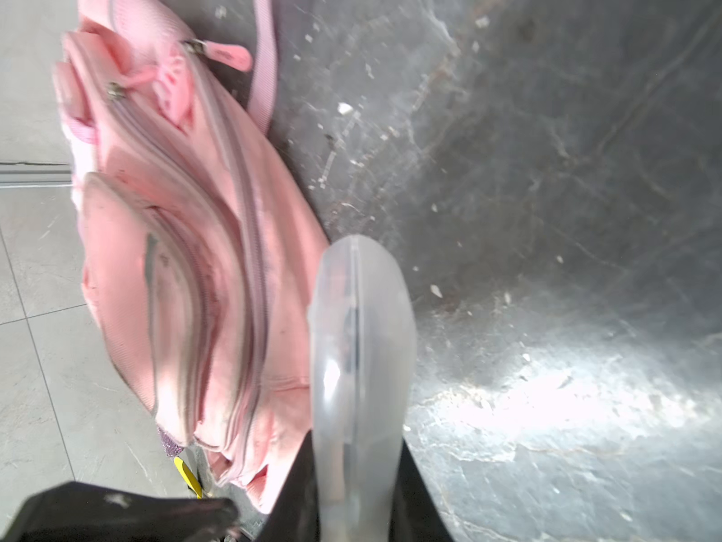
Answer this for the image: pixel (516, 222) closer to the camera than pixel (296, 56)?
Yes
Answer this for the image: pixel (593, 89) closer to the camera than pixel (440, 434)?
Yes
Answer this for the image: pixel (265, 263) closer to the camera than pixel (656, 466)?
No
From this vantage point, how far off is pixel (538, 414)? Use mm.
Somewhere near 132 millimetres.
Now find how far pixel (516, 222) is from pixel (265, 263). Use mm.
It comes to 129 millimetres.
